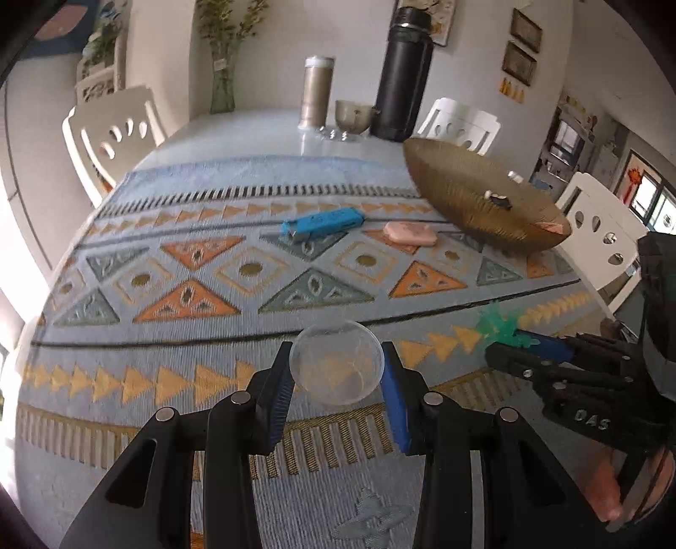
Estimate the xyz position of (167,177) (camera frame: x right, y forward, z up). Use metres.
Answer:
(-0.250, 0.306, 0.156)

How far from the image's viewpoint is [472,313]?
0.653 feet

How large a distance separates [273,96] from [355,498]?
1050 mm

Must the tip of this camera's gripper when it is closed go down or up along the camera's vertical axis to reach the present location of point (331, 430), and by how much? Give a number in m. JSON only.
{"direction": "down", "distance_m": 0.045}

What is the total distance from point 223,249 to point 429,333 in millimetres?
181

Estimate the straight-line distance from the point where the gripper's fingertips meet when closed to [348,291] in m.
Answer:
0.073

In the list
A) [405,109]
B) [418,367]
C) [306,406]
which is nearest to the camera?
[306,406]

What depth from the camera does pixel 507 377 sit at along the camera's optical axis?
0.512 feet

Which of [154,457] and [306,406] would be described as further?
[306,406]

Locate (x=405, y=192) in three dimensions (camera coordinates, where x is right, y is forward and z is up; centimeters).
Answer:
(10.0, 34.6, 12.8)

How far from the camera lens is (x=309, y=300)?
18.6 centimetres

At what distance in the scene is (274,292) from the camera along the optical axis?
0.187 m

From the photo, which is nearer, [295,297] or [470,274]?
[295,297]

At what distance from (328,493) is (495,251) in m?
0.309

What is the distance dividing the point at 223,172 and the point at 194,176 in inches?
1.75

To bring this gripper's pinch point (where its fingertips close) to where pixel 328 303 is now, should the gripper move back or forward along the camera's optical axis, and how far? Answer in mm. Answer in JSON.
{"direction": "forward", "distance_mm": 56}

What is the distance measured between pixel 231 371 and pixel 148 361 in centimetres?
5.9

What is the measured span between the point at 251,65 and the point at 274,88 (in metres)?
0.133

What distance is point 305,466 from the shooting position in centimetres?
10.7

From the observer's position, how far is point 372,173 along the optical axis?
37.7 cm

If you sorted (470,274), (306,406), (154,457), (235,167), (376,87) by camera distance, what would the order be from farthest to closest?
(376,87) > (235,167) > (470,274) > (306,406) > (154,457)

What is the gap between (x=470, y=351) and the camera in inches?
6.73

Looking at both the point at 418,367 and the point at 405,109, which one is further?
the point at 405,109

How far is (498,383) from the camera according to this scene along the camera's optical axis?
0.152m

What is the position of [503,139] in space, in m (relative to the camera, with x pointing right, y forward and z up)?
(0.942, 1.063, 0.799)

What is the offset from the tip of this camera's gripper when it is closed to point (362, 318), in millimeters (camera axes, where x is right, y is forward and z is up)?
(19, 50, 9)

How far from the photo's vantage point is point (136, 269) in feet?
0.586
